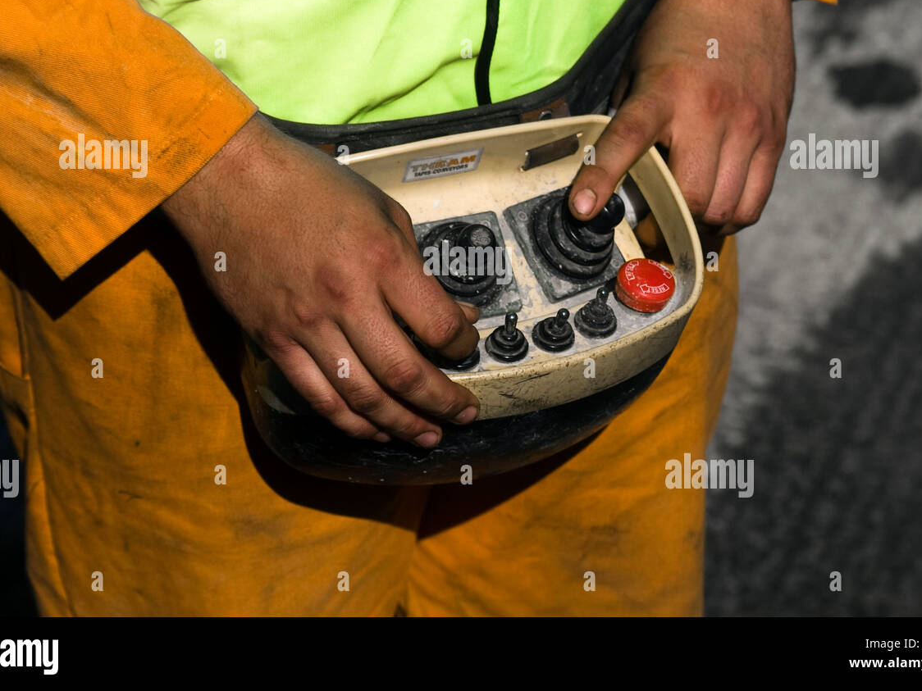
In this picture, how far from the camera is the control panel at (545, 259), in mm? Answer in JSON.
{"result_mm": 747}
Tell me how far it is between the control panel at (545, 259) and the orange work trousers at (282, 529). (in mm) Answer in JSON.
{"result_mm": 198}
